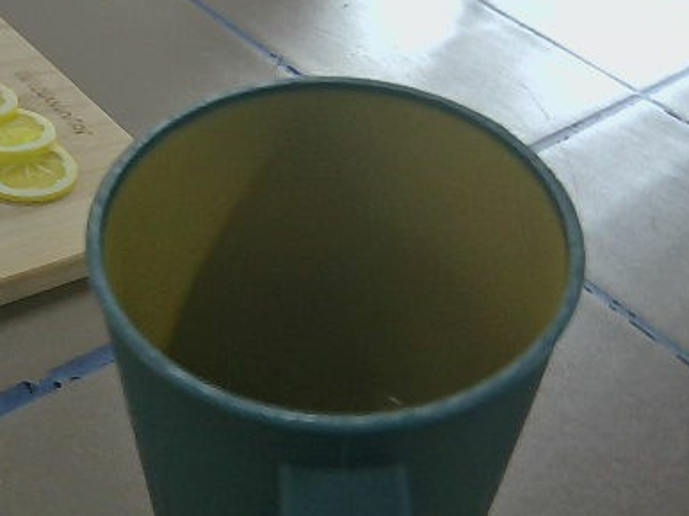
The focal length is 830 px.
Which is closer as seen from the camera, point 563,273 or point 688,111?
point 563,273

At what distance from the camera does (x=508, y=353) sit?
161 mm

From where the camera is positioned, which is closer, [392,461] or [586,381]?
[392,461]

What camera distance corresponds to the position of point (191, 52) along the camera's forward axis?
0.621 meters

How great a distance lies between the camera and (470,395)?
115 mm

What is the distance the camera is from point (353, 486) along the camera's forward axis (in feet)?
0.364

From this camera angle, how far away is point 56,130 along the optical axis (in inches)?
17.02

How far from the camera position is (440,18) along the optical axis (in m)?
0.906

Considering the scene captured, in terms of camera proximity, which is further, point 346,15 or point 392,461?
point 346,15

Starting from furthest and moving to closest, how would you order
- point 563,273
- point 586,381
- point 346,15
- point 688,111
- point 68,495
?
point 688,111 → point 346,15 → point 586,381 → point 68,495 → point 563,273

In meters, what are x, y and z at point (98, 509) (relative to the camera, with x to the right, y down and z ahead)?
(-0.093, 0.095, 0.314)

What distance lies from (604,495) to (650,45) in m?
0.766

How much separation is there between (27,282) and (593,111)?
2.002 ft

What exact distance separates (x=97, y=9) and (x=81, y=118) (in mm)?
185

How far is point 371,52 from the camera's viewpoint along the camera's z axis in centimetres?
79.2

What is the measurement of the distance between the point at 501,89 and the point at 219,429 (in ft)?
2.394

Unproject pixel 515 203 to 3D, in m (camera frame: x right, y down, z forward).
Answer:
(0.030, -0.010, 0.147)

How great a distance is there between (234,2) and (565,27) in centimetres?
45.5

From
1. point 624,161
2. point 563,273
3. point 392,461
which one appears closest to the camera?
point 392,461

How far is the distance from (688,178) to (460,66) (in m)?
0.229

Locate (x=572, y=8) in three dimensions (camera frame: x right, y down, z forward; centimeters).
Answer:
(29.5, -32.5, 108.3)

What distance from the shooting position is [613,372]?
0.515 metres

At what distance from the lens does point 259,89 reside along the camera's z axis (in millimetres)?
152
